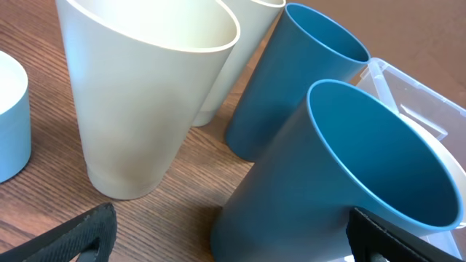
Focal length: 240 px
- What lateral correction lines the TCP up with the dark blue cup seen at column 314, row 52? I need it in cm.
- 6.5 centimetres right
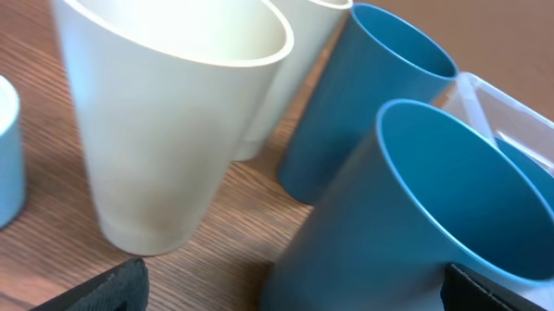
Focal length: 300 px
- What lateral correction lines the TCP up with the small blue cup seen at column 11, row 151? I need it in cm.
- 14.7 centimetres left
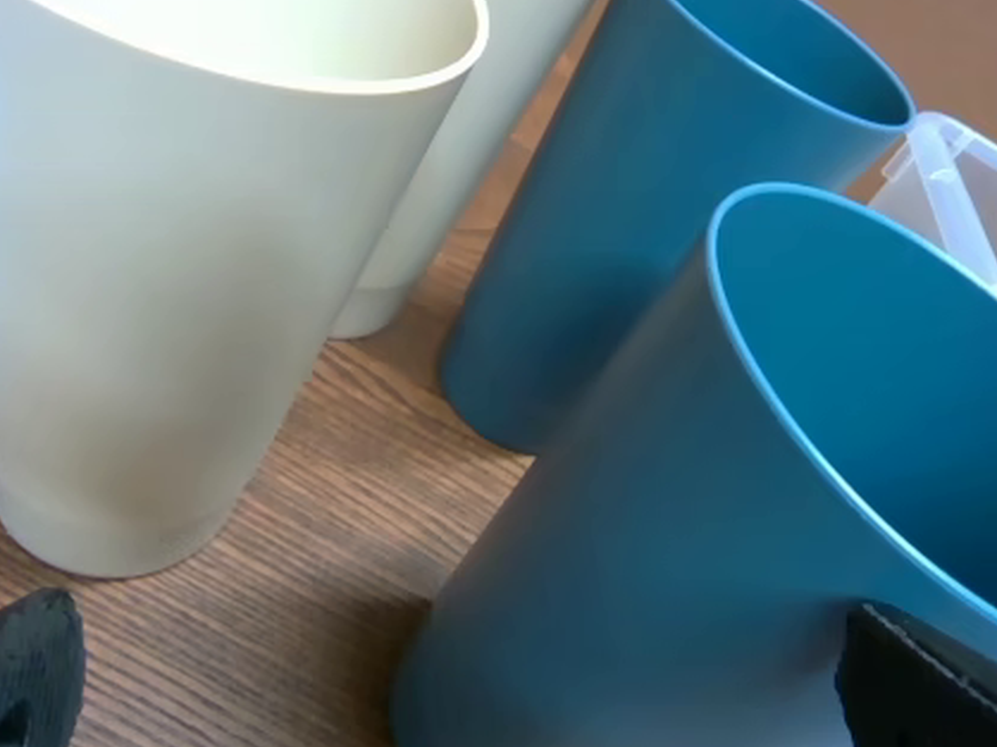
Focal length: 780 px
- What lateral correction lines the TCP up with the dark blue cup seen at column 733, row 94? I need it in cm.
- 6.5 centimetres right
